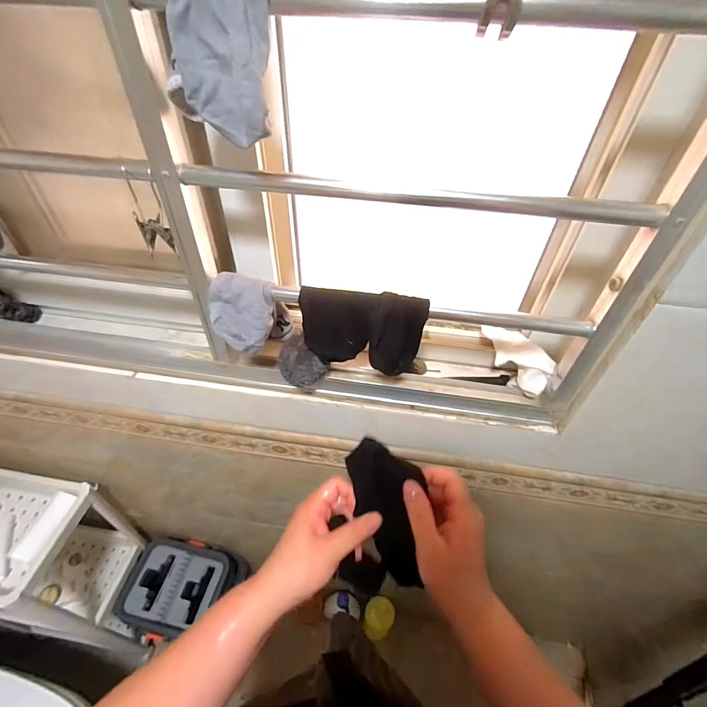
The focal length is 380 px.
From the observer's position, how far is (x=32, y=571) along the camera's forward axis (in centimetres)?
70.8

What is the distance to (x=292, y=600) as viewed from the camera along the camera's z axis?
325mm

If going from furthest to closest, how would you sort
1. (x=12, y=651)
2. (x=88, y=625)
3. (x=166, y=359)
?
1. (x=12, y=651)
2. (x=88, y=625)
3. (x=166, y=359)

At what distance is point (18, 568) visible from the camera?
74.4cm

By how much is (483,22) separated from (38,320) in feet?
2.43

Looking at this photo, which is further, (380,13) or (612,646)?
(612,646)

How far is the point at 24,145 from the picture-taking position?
520 mm

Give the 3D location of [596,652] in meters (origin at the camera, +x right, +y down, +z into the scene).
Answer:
(0.755, 0.927, 1.172)

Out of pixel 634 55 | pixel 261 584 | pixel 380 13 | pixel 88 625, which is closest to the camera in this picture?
pixel 380 13

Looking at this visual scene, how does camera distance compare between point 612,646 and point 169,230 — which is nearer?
point 169,230

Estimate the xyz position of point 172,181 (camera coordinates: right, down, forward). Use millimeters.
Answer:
(-169, -161, 352)

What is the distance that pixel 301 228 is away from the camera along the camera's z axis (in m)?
0.60

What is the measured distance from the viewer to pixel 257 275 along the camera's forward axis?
50.4 centimetres

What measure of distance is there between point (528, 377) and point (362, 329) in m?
0.24

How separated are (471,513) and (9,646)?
55.81 inches

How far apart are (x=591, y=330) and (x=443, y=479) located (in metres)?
0.23

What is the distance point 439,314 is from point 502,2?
1.419 ft

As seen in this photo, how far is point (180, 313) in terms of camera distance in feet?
1.75

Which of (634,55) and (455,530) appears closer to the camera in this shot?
(455,530)

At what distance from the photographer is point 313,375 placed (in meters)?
0.47

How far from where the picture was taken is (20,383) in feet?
3.37

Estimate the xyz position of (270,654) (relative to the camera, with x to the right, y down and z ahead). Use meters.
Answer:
(-0.256, 0.924, 1.159)

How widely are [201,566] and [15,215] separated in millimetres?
920
